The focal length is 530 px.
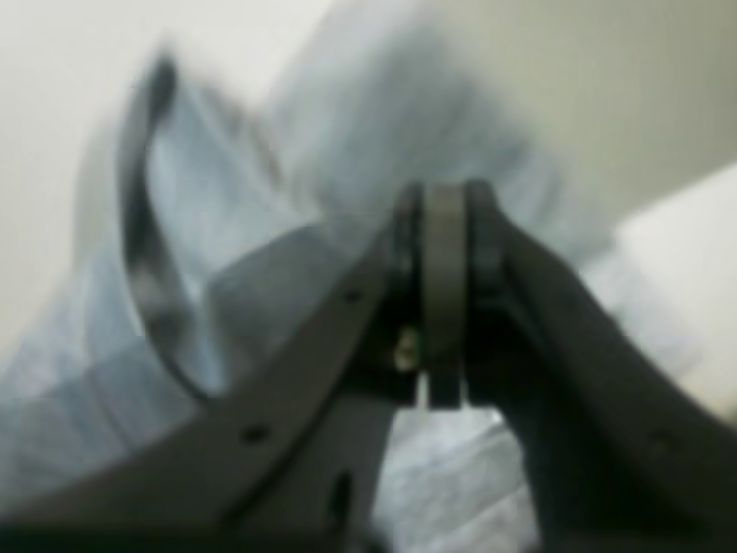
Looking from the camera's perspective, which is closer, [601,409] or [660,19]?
[601,409]

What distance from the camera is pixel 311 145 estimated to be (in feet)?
0.538

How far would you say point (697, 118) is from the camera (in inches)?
7.43

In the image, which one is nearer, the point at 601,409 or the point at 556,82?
the point at 601,409

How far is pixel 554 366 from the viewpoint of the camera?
0.068 metres

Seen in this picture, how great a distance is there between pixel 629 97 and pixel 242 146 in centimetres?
13.9

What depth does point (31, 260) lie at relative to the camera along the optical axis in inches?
6.88

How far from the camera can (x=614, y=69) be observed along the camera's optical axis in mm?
182

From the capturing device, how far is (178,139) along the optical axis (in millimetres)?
161

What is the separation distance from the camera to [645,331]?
200mm

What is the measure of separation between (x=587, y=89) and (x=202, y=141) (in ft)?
0.433

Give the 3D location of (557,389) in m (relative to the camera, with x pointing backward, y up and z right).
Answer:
(-0.068, -0.015, 0.025)

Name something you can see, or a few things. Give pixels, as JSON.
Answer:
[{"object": "blurred T-shirt", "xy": [252, 222]}]

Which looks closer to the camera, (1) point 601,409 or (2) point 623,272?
(1) point 601,409

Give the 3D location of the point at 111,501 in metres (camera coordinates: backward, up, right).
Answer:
(-0.055, -0.021, -0.023)

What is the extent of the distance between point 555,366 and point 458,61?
0.135 m

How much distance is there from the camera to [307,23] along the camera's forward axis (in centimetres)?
17.0

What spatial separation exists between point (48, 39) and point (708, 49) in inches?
8.82
